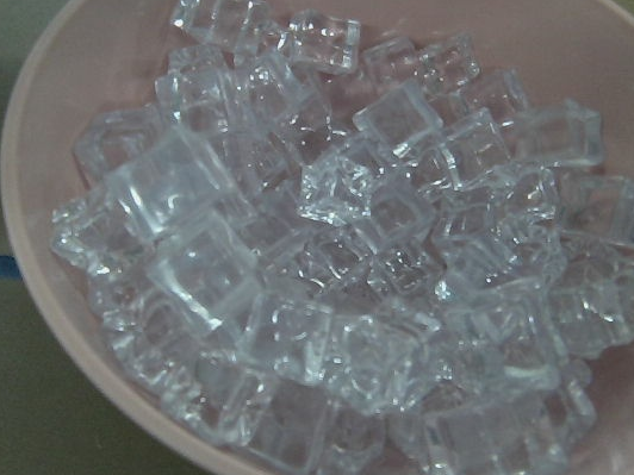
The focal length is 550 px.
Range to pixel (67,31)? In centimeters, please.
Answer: 15.5 cm.
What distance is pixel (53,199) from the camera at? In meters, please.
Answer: 0.143 m.
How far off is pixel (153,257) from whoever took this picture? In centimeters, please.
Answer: 15.2 cm.
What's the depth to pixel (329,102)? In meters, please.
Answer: 0.217 m.
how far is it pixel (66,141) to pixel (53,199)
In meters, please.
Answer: 0.022 m.
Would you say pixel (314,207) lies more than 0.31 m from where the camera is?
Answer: No.
